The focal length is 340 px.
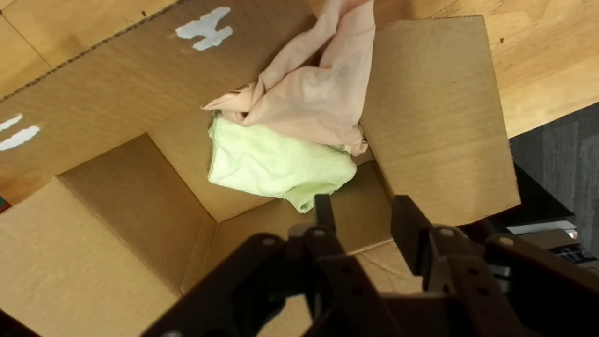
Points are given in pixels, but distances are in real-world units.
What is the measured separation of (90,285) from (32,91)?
21.8 centimetres

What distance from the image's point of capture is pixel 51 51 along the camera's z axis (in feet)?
1.402

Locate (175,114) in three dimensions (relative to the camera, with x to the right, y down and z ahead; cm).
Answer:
(-10.5, -4.7, 28.7)

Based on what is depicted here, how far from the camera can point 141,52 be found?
0.215 meters

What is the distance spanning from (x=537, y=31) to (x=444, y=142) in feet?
0.898

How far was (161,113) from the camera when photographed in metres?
0.281

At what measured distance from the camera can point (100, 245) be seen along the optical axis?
1.180 ft

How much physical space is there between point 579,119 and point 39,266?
1.957 m

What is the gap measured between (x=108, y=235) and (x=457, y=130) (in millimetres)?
359

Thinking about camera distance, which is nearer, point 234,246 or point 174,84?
point 174,84

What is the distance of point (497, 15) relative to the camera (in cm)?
42.6

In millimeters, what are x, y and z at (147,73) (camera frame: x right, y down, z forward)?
(-105, -66, 235)

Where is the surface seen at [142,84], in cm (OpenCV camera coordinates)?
(-11.2, -6.0, 24.3)

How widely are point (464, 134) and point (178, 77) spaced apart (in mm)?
230

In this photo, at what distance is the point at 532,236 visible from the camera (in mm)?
1122

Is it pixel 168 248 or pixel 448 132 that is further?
pixel 168 248

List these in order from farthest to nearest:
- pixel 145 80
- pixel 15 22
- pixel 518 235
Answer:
1. pixel 518 235
2. pixel 15 22
3. pixel 145 80

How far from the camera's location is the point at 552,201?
1225 mm

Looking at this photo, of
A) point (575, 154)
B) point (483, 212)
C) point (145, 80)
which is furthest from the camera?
point (575, 154)

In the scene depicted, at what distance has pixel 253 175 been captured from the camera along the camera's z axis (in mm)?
448

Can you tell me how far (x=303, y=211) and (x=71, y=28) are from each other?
36.6 cm

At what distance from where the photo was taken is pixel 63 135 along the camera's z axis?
27.4cm

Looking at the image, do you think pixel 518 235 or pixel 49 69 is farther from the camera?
pixel 518 235
